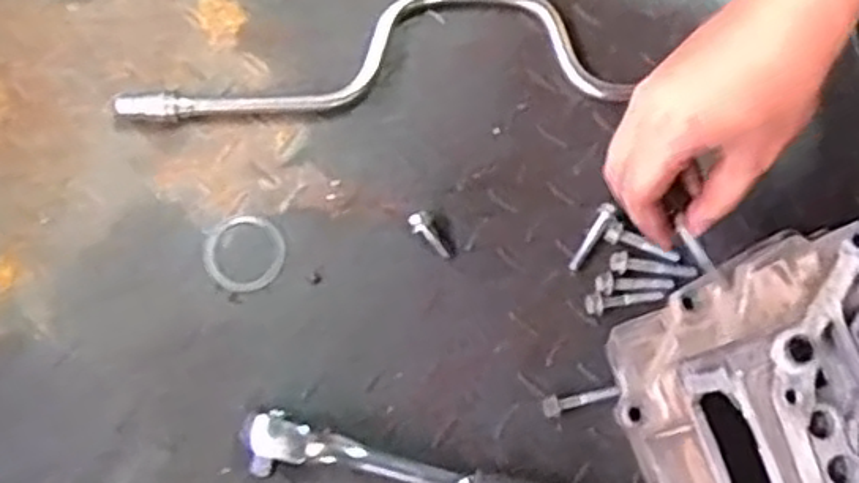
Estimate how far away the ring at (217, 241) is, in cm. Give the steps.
Edges: (201, 254), (286, 254)
Actual size: about 5.4 cm
Size in the image = 286 - 201 = 85 px
Focal length: about 890 px
Distance from the camera = focal length * actual size / size in the image = 890 * 5.4 / 85 = 56.5 cm
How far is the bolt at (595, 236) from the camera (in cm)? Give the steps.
Edges: (614, 204), (567, 266)
Actual size: about 4.9 cm
Size in the image = sqrt((614 - 567)^2 + (266 - 204)^2) = 78 px
Distance from the camera = focal length * actual size / size in the image = 890 * 4.9 / 78 = 55.9 cm
